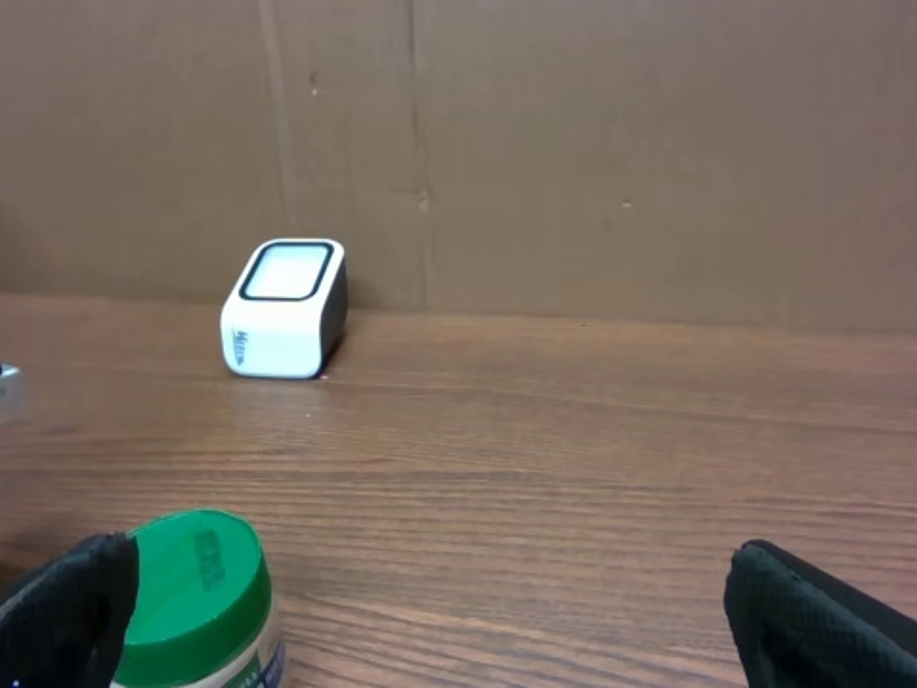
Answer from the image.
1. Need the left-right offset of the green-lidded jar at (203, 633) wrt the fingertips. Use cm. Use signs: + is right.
-8.0
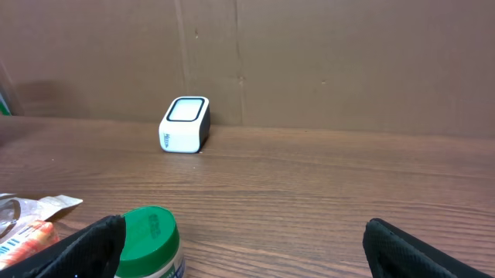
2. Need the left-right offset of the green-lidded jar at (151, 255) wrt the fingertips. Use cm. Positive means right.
-8.0
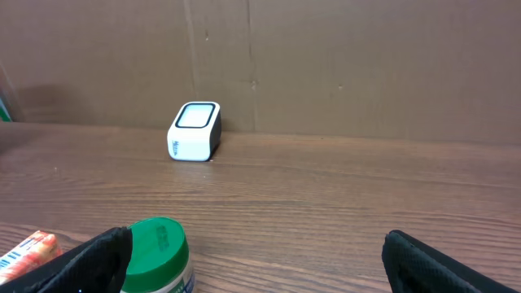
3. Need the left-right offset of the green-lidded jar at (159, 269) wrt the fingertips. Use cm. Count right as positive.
-8.0
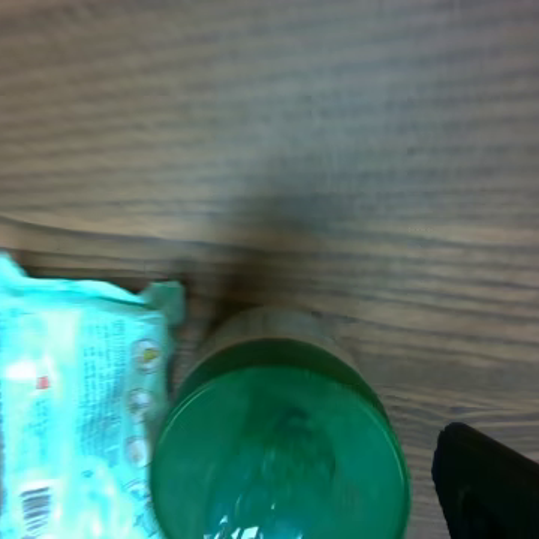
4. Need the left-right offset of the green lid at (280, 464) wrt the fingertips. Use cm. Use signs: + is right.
+1.6
